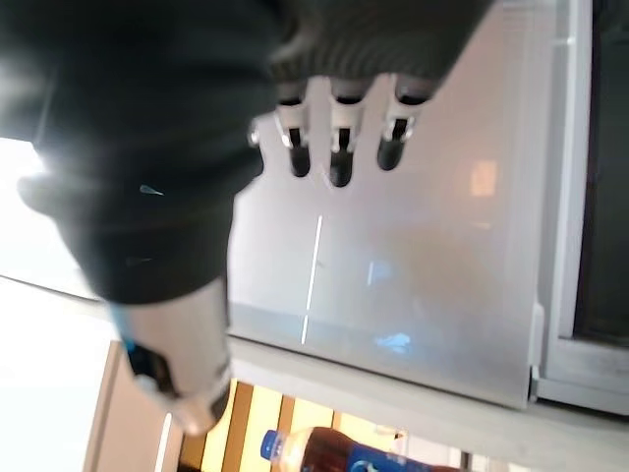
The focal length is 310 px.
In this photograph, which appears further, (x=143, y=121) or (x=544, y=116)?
(x=544, y=116)

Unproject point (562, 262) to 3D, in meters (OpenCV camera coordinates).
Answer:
(0.258, 0.011, 0.305)

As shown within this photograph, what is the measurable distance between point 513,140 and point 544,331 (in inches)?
7.78

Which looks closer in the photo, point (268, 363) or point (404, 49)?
point (404, 49)

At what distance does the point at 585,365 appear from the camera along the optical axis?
0.292 metres

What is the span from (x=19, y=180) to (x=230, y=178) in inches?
1.38

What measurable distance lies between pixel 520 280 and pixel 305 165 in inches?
9.89

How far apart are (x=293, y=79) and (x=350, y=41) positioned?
0.056ft

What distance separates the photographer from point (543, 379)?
301 mm

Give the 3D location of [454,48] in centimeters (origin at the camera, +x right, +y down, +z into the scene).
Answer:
(3.9, -5.1, 7.8)

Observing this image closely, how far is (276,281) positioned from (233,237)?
0.090 meters

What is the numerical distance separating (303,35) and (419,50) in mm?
30

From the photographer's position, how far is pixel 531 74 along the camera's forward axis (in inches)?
13.22

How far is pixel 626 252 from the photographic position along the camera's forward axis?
0.320 metres

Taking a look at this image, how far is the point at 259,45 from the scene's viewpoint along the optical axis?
5.6 cm

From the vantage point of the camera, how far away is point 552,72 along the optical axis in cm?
33.2

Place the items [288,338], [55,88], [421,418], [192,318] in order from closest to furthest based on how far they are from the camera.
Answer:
[55,88] < [192,318] < [421,418] < [288,338]

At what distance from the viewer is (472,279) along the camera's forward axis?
0.315m

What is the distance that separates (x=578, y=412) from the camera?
28.5 centimetres

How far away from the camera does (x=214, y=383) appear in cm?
9.0

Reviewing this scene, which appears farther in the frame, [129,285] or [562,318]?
[562,318]

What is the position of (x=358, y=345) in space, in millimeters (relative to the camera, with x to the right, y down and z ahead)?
(63, 102, 335)

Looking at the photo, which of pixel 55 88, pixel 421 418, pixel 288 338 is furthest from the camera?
pixel 288 338
